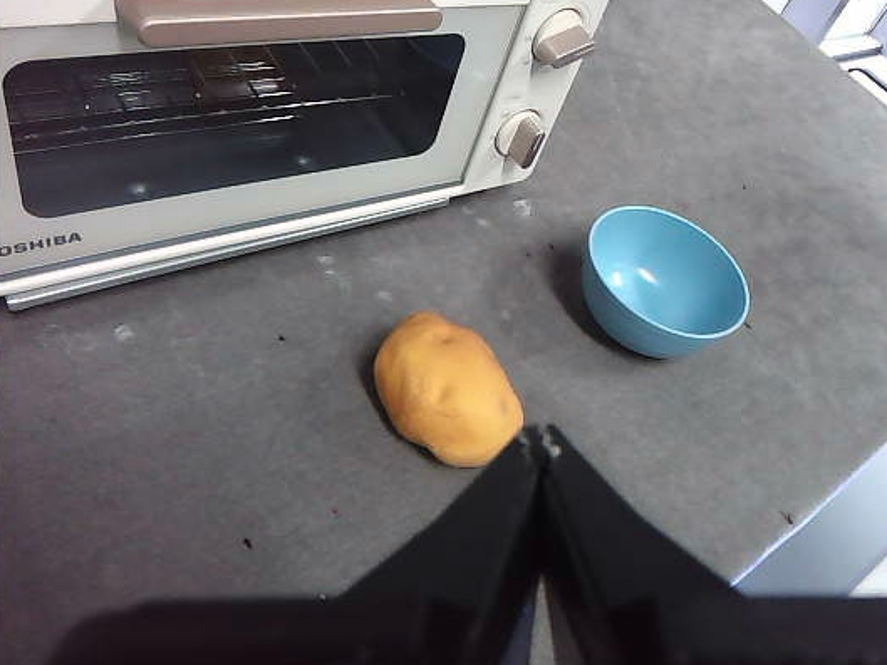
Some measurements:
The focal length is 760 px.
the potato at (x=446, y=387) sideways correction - Left by 50 millimeters.
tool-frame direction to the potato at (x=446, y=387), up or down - Down.
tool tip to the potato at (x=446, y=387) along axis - 256 millimeters.
